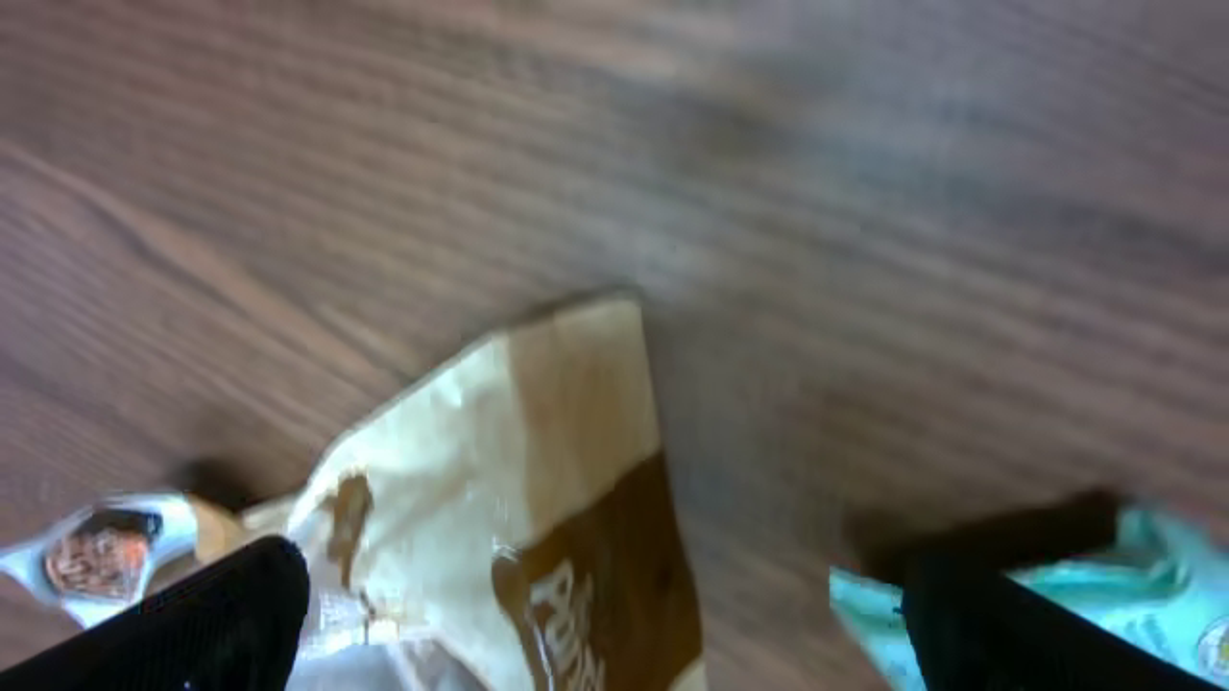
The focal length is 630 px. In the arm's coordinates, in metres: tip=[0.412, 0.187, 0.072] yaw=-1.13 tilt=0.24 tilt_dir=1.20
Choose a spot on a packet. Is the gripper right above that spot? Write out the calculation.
Packet: at (1149, 588)
Going straight down, the gripper lands at: (657, 405)
Offset right in the picture ≈ 0.107 m
Offset up in the picture ≈ -0.025 m
Picture right, in the arm's axes = (cos(yaw), sin(yaw)) = (cos(-1.13), sin(-1.13)) = (0.427, -0.904)
Picture up, in the arm's axes = (-sin(yaw), cos(yaw)) = (0.904, 0.427)
Move = offset right · picture right + offset up · picture up = 0.107 · (0.427, -0.904) + (-0.025) · (0.904, 0.427) = (0.023, -0.107) m
New position = tip + move = (0.412, 0.187) + (0.023, -0.107) = (0.435, 0.080) m
Distance to move = √(0.023² + (-0.107)²) = 0.109 m
Lined up (within 0.02 m)? 0.109 ≥ 0.02, so no
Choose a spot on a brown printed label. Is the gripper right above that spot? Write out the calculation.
Brown printed label: at (596, 588)
Going straight down, the gripper lands at: (657, 405)
Offset right in the picture ≈ -0.011 m
Offset up in the picture ≈ -0.035 m
Picture right, in the arm's axes = (cos(yaw), sin(yaw)) = (cos(-1.13), sin(-1.13)) = (0.427, -0.904)
Picture up, in the arm's axes = (-sin(yaw), cos(yaw)) = (0.904, 0.427)
Move = offset right · picture right + offset up · picture up = -0.011 · (0.427, -0.904) + (-0.035) · (0.904, 0.427) = (-0.036, -0.005) m
New position = tip + move = (0.412, 0.187) + (-0.036, -0.005) = (0.376, 0.182) m
Distance to move = √((-0.036)² + (-0.005)²) = 0.036 m
Lined up (within 0.02 m)? 0.036 ≥ 0.02, so no
